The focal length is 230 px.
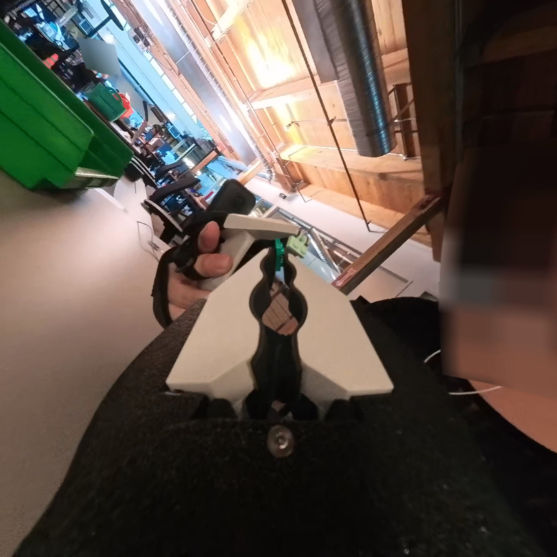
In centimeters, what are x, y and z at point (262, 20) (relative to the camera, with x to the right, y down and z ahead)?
(-24.5, -400.5, 362.3)

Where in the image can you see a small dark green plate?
(278, 254)

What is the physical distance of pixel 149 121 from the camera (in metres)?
4.222

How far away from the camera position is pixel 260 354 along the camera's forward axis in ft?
0.239

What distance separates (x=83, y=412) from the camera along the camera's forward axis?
14.4 cm

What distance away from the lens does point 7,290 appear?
16.2cm

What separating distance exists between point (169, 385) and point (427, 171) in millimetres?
3266

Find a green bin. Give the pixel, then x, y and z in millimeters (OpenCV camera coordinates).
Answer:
(45, 135), at (-253, -155, 254)

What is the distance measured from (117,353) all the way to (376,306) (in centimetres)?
37.6

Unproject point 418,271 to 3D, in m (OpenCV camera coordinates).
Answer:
(2.140, -0.104, 3.581)

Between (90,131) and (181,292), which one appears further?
(90,131)

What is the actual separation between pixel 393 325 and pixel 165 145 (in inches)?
238.41

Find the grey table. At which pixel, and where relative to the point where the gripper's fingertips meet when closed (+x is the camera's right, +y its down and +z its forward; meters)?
(60,286), offset (-0.190, 0.022, 0.051)

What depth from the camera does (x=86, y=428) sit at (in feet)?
0.455

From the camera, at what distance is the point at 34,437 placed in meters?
0.117

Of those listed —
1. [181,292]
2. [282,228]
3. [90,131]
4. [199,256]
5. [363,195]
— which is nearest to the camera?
[282,228]

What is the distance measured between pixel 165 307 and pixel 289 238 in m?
0.136

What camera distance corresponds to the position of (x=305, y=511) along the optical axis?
0.041 metres

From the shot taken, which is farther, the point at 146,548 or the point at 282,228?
the point at 282,228

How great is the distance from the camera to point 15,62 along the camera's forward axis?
0.227 m
